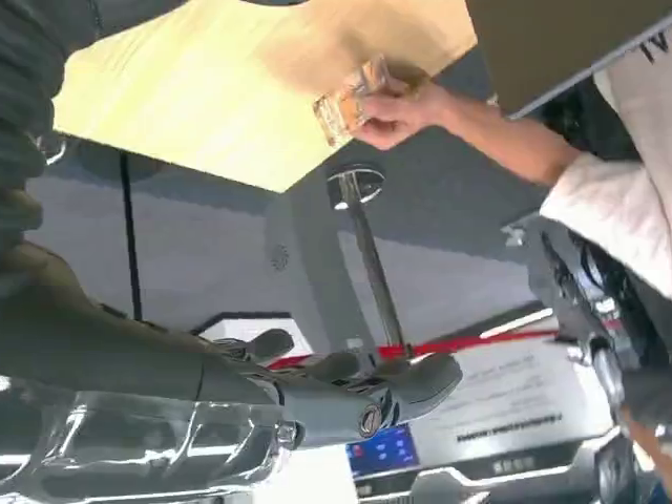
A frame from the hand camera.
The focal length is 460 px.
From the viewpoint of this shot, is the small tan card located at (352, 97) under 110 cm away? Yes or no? Yes.
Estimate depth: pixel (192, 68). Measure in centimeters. Around 43.9 cm.
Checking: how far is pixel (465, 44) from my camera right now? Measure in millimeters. Around 493 mm.
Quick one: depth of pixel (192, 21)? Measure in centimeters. Around 39.2 cm.
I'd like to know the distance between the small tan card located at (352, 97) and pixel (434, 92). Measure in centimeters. Around 9.5 cm.
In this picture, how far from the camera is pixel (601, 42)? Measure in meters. Around 0.184 m.
